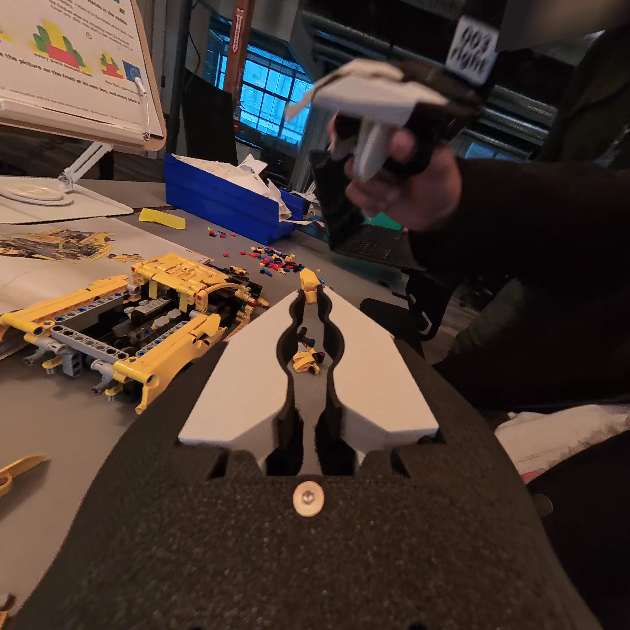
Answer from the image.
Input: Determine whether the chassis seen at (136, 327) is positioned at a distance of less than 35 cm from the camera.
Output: Yes
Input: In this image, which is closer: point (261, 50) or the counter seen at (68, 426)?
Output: counter seen at (68, 426)
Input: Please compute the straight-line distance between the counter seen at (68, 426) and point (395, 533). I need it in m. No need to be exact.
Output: 0.22
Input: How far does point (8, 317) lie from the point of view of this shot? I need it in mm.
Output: 171
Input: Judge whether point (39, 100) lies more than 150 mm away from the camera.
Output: Yes
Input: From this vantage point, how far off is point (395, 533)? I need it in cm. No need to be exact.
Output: 5
